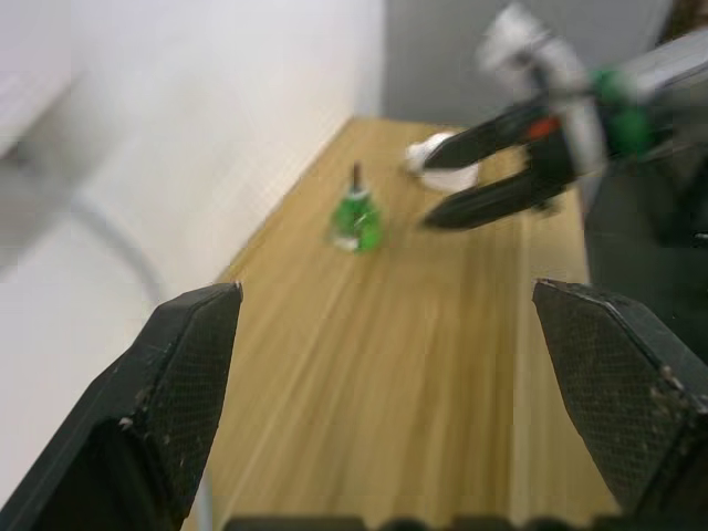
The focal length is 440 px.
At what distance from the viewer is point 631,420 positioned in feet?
0.225

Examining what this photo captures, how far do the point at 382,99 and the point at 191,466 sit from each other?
0.772 metres

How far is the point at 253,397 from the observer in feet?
0.949

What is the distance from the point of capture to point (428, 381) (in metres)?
0.296

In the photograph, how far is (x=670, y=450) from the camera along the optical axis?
2.40 inches

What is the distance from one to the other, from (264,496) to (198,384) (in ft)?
0.667

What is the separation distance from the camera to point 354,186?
0.369m

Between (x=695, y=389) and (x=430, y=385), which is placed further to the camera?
(x=430, y=385)

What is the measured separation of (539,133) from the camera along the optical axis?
25.5 centimetres

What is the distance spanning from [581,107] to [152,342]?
0.258m

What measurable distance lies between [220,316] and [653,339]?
0.255 ft

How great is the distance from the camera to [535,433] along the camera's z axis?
26.7 centimetres

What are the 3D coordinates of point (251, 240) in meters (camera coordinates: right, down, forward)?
(-0.096, -0.021, 0.412)

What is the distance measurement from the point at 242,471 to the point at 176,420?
0.703 ft

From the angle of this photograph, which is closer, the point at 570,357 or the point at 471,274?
the point at 570,357

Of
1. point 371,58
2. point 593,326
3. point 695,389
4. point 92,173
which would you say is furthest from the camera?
point 371,58

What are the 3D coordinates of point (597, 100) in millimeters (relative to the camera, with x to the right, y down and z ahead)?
(139, -92, 244)

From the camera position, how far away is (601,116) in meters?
0.247

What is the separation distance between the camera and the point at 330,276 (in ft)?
1.223

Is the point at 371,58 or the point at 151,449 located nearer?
the point at 151,449

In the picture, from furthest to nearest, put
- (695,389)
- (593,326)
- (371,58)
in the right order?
(371,58) > (593,326) > (695,389)

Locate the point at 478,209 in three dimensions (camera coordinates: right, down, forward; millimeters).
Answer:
(78, -34, 273)

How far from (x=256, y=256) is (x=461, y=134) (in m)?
0.208
